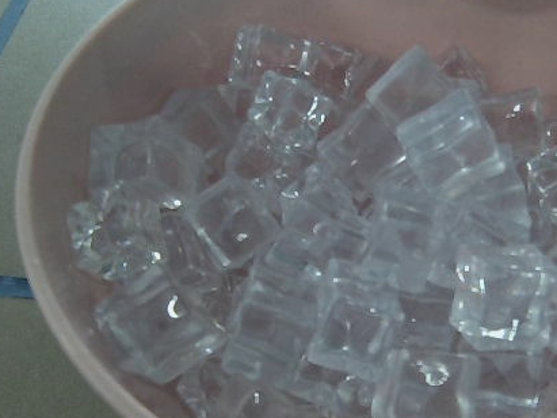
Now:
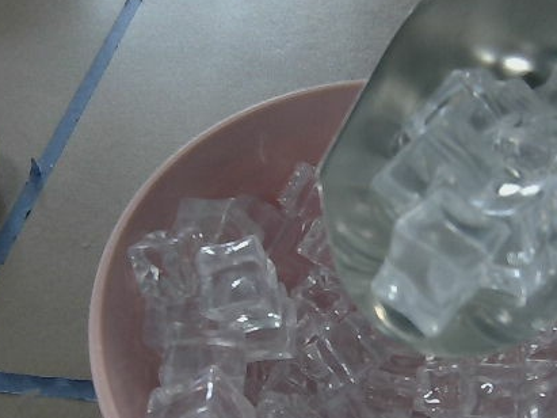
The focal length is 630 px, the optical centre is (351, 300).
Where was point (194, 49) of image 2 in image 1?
out of view
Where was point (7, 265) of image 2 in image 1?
out of view
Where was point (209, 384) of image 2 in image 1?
moved
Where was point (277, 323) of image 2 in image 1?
moved
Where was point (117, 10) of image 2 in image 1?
out of view
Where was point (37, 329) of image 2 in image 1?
out of view
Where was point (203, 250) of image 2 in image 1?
moved
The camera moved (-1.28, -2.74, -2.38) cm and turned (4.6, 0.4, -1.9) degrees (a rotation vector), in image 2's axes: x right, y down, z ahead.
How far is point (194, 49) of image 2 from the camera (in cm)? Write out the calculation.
Match in image 1: out of view, so can't triangulate
Depth ≈ 42.6 cm
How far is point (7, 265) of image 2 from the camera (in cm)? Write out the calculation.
Match in image 1: out of view, so can't triangulate
Depth ≈ 30.8 cm
